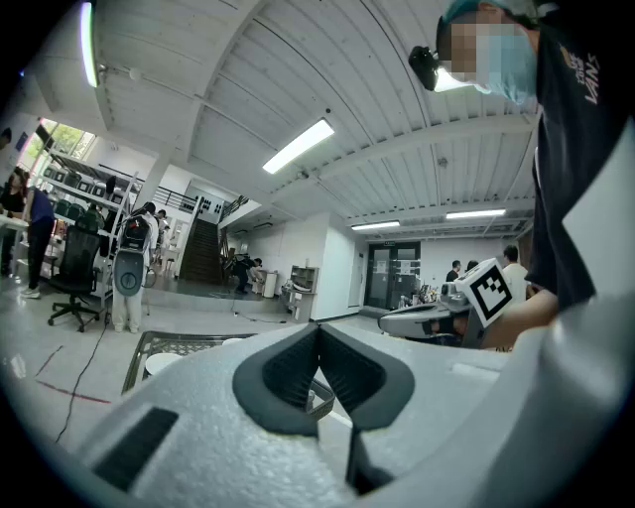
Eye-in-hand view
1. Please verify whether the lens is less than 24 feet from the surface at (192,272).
yes
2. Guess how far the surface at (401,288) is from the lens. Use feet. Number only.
14.8
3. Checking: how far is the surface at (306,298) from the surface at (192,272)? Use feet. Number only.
12.1
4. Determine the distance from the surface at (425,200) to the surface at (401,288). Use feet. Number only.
9.8
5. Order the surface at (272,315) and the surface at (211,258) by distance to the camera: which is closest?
surface at (272,315)
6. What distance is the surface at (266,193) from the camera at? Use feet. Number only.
11.4
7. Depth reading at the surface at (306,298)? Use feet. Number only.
10.7
